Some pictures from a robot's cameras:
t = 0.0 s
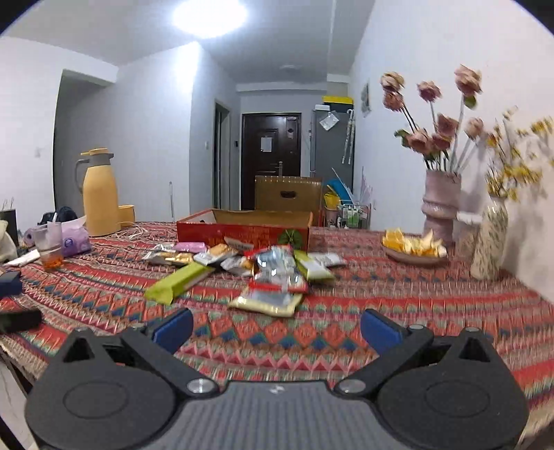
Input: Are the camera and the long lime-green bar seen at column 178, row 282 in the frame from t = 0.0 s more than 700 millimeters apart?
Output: Nope
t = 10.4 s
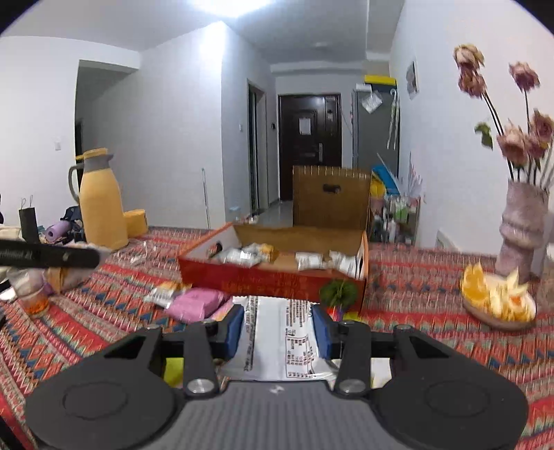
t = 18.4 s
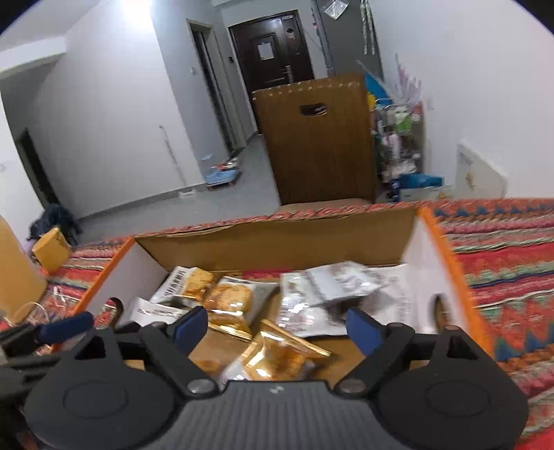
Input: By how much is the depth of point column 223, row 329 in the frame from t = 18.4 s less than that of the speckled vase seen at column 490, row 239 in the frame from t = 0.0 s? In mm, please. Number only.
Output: 196
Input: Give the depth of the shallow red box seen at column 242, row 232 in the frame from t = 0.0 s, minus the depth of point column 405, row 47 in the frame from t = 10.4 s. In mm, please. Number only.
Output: -1083
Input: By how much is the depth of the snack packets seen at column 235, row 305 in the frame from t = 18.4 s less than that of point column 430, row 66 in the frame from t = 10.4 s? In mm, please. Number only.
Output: 969
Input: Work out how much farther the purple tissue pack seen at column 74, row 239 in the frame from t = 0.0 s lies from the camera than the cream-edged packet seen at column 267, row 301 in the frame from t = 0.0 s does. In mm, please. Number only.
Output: 175
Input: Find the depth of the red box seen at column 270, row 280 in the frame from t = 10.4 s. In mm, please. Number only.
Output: 399
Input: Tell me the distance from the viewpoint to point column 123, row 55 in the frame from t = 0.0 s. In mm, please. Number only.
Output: 2254
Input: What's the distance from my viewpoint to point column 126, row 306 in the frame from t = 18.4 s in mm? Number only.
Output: 250
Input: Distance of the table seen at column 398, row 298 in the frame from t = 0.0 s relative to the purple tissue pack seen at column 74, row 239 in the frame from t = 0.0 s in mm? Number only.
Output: 774
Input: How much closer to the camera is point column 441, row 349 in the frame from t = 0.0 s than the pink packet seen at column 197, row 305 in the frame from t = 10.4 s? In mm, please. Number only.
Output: 297
